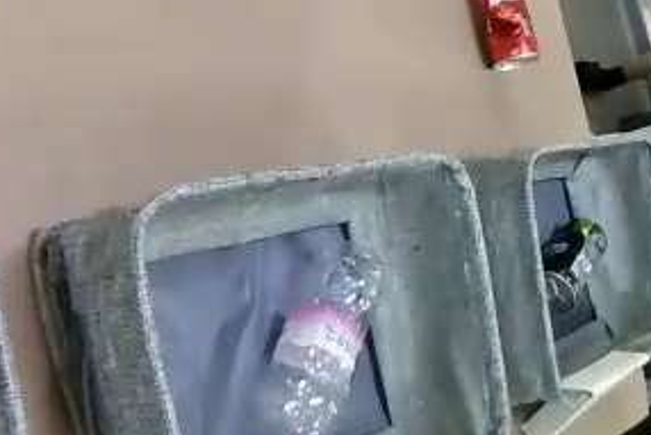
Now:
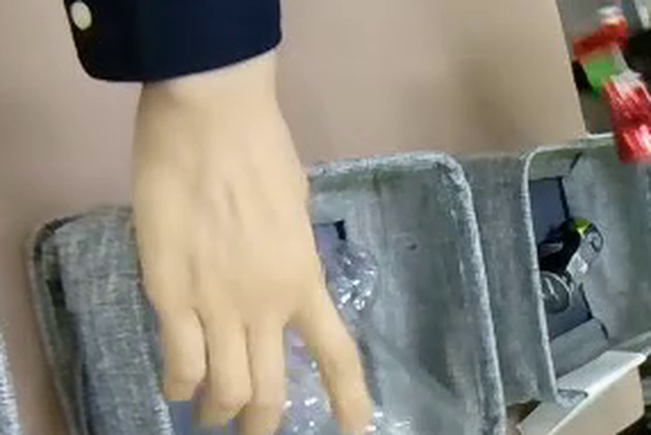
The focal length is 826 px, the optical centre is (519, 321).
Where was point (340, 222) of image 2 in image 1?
[344, 223]
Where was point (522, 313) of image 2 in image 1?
[526, 313]
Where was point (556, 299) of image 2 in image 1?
[561, 299]
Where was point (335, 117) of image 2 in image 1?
[340, 119]
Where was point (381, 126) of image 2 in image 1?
[385, 128]
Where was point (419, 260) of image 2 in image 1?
[424, 261]
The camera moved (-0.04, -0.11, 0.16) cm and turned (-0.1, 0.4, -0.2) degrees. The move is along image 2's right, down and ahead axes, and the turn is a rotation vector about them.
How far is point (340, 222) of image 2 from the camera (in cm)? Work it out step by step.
In image 1: (344, 223)
Lens distortion: small
Corrected for the turn = (344, 223) rotated by (0.1, -0.4, 0.2) degrees = (338, 221)
Shift in x = 338 - 340 = -2 px, too small to triangulate
Depth by eye: about 60.5 cm
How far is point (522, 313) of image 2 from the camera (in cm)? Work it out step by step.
In image 1: (526, 313)
Lens distortion: small
Corrected for the turn = (526, 313) rotated by (0.1, -0.4, 0.2) degrees = (520, 312)
Shift in x = 520 - 522 = -2 px, too small to triangulate
Depth by eye: about 66.9 cm
